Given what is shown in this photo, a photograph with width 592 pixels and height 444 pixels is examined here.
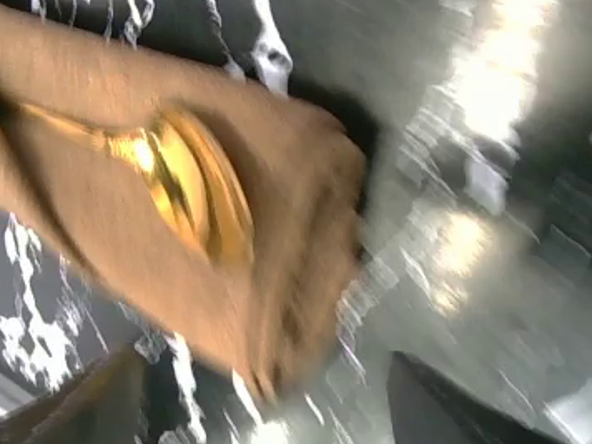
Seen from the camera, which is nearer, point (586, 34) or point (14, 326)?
point (586, 34)

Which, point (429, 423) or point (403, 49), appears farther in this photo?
point (403, 49)

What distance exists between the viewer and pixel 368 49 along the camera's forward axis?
17.8 centimetres

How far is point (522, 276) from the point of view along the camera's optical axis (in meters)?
0.17

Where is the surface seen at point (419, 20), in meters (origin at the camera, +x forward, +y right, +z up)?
(0.168, 0.030, 0.049)

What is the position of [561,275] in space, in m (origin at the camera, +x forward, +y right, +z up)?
(0.167, 0.067, -0.014)

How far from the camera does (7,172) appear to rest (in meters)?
0.24

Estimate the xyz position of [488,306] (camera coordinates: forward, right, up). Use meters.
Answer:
(0.181, 0.053, -0.024)

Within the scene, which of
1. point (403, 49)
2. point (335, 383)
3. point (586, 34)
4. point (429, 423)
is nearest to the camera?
point (429, 423)

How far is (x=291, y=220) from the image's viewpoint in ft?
0.57

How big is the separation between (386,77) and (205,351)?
10.4cm

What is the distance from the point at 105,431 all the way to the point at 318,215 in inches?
3.50

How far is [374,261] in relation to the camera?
19.7 centimetres

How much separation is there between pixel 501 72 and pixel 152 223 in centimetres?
11.3

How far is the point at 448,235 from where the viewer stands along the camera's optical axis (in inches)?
7.13

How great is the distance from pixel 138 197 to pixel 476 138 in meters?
0.11

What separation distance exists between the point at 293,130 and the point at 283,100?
1.2 centimetres

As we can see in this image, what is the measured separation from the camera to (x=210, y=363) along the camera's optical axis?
25.5 cm

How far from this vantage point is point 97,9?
229mm

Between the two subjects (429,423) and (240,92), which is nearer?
(429,423)

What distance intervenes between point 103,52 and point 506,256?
13.7 centimetres

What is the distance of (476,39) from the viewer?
16.2 centimetres

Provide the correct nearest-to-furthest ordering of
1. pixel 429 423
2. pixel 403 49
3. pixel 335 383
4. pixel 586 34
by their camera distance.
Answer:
pixel 429 423
pixel 586 34
pixel 403 49
pixel 335 383
